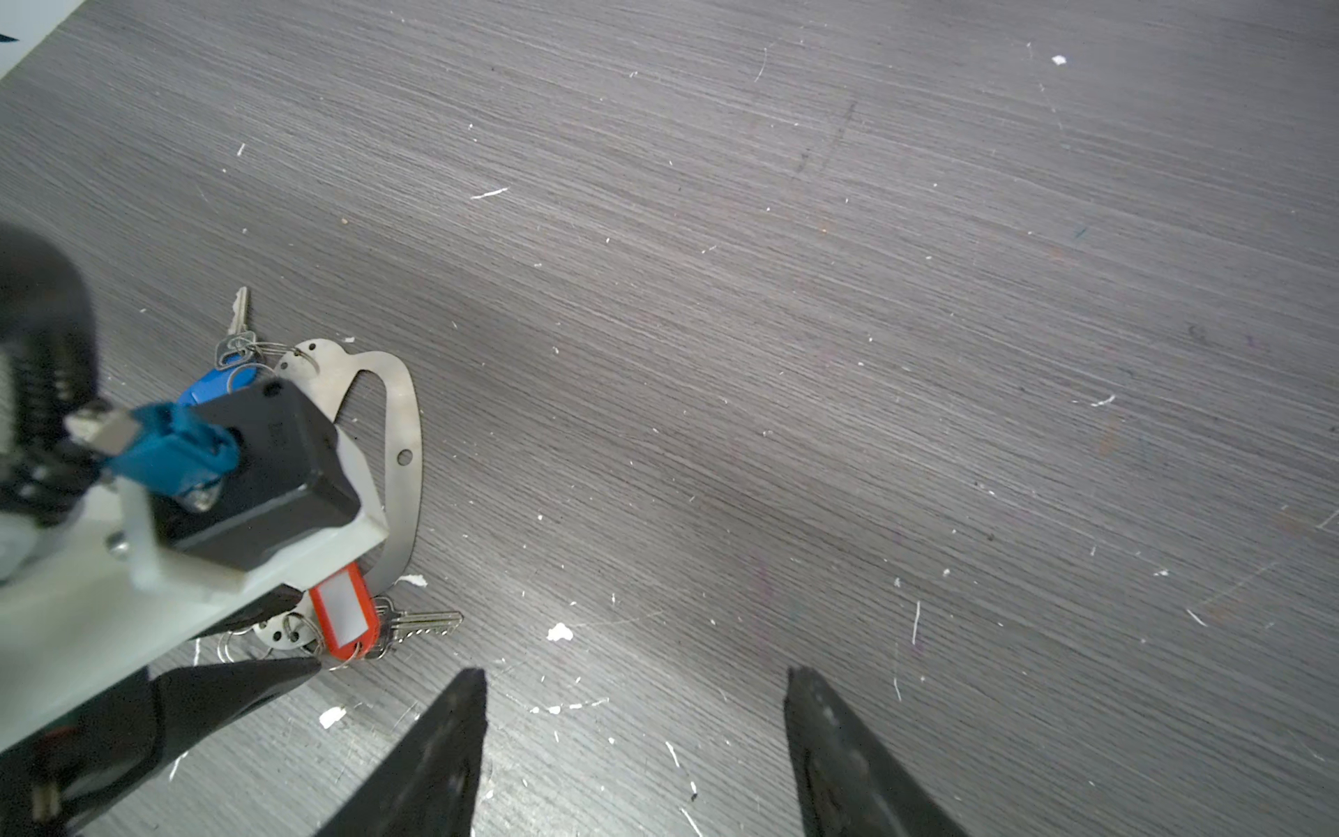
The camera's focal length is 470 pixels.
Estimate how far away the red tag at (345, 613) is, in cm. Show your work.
True size ≈ 2.5 cm
Edge pixels: (320, 623), (373, 604)
Size in pixels = √((373 − 320)² + (623 − 604)²) = 56 px
Depth = focal length × true size / size in pixels = 470 × 2.5 / 56 = 21.0 cm
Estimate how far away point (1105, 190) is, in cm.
25.7
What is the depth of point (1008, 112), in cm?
27.9
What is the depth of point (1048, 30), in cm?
29.7
